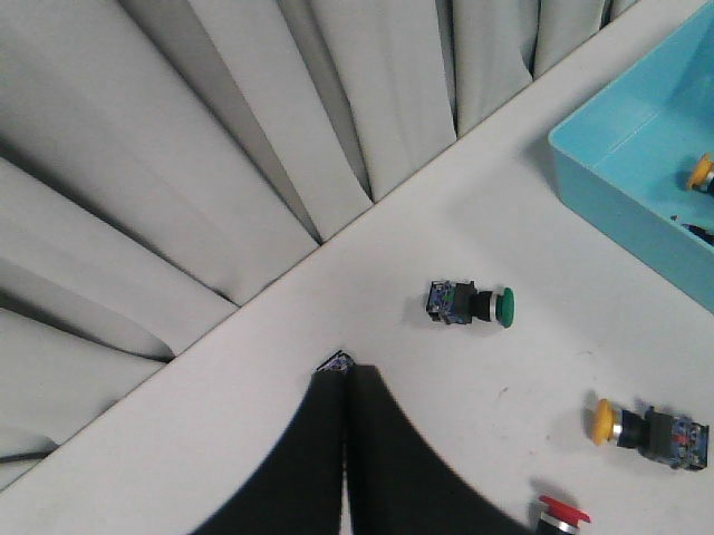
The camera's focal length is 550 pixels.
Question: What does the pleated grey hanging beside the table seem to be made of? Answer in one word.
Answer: Fabric

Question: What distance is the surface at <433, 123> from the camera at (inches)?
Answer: around 22.7 inches

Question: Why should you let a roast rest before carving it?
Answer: Resting helps the meat hold on to its juices when it is cut.

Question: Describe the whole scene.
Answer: Several small black parts, some with colourful round ends, lie on a pale tabletop next to a blue container holding more items. A grey pleated curtain hangs along the far edge of the table. The dark tip of a gripper reaches in from the bottom of the view.

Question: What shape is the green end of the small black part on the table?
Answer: Round and flat, like a disc.

